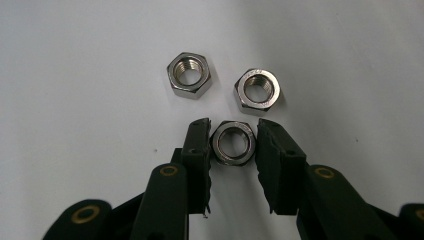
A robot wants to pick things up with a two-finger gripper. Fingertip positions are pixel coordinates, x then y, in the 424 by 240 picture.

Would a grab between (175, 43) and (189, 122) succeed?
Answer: Yes

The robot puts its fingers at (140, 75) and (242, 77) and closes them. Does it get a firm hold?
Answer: No

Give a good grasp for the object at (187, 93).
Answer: [[175, 129], [203, 33]]

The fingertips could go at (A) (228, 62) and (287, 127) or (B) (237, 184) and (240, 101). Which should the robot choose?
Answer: A

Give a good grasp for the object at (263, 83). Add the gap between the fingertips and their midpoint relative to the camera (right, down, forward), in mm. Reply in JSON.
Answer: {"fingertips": [[251, 142], [258, 51]], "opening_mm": 51, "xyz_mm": [23, -13, 115]}

